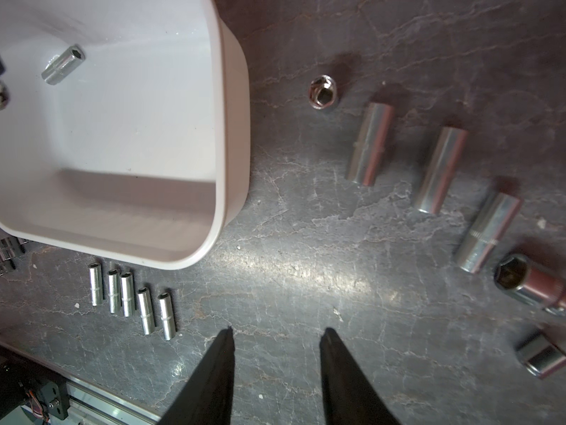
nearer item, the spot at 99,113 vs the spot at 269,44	the spot at 269,44
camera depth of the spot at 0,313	36 cm
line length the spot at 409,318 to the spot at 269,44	21 cm
